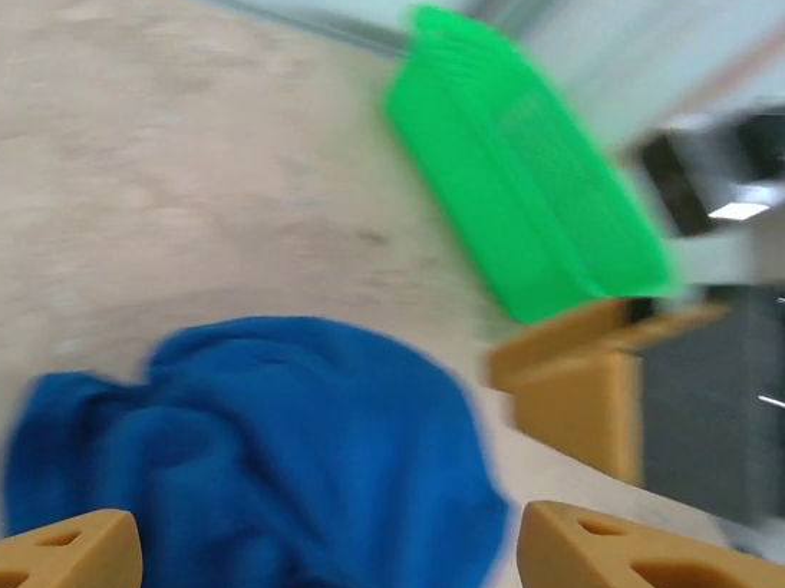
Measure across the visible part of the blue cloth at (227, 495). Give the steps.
True size ≈ 22.1 cm
Opposite edges: (3, 495), (503, 495)
Apparent size = 503 - 3 = 500 px
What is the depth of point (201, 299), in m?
0.36
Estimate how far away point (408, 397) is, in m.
0.25
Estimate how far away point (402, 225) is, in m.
0.53
